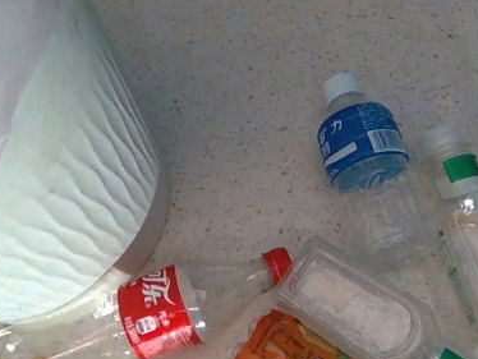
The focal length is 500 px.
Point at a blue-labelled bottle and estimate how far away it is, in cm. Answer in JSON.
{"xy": [364, 153], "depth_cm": 36.6}
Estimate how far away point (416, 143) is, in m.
0.432
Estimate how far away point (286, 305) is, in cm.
34.8
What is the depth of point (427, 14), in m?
0.480
